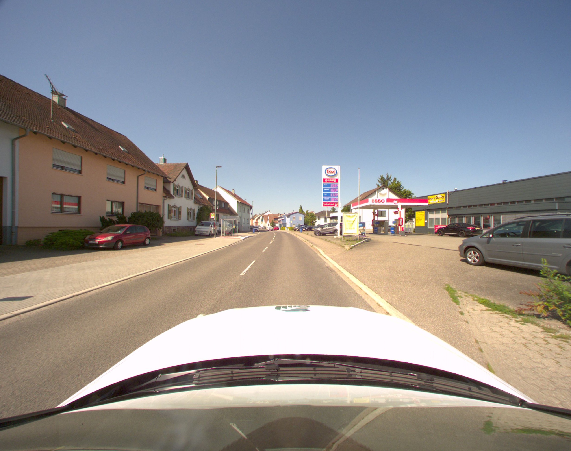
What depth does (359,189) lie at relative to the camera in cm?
2192

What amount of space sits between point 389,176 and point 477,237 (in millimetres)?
60830

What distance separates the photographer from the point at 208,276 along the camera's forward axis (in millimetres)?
6466

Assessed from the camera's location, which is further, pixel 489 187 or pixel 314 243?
pixel 489 187

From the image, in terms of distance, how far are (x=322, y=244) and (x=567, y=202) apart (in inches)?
869

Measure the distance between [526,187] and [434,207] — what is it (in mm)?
11220

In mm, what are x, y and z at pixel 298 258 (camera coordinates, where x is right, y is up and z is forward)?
(417, -1547, 9677)

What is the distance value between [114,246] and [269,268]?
10.3m

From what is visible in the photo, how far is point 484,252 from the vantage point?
23.1 ft

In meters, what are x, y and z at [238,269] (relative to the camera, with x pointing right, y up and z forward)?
(-1.80, -1.56, 7.46)

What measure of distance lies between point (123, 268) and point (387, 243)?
15.4m

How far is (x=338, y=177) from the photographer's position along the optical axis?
21.6 metres

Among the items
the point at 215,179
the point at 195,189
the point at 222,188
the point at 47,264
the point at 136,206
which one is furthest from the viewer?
the point at 222,188

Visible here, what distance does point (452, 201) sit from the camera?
1177 inches

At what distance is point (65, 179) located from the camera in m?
14.4

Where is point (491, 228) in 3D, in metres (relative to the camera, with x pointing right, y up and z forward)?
(6.50, -0.13, 6.88)

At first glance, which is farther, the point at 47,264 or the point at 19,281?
the point at 47,264

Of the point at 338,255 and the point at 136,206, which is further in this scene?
the point at 136,206

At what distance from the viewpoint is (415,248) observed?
12353 millimetres

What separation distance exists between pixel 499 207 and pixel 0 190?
3924 cm

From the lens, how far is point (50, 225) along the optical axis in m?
13.5

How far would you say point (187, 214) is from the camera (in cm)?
2922

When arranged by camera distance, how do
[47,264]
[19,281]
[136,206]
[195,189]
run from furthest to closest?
[195,189] > [136,206] > [47,264] > [19,281]
